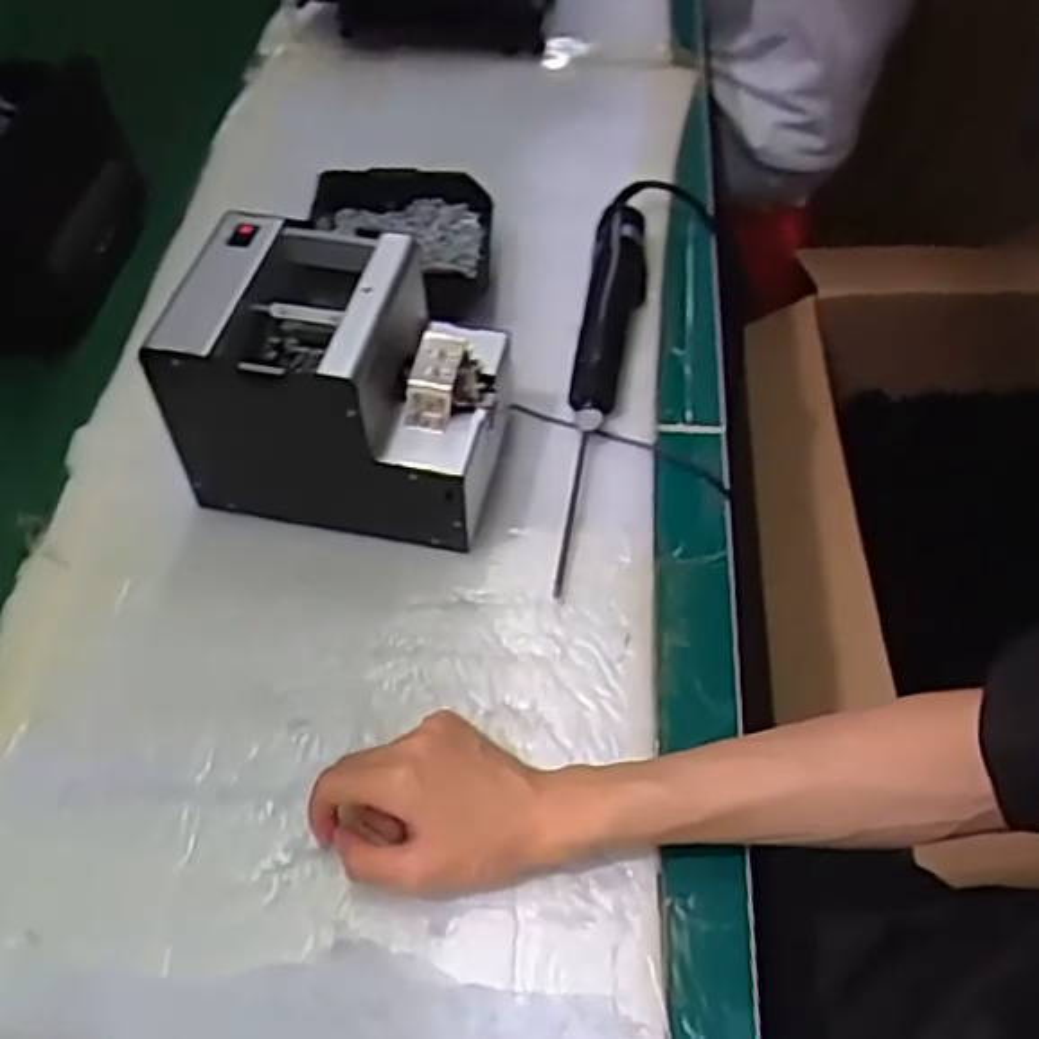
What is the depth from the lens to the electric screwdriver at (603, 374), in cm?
69.3
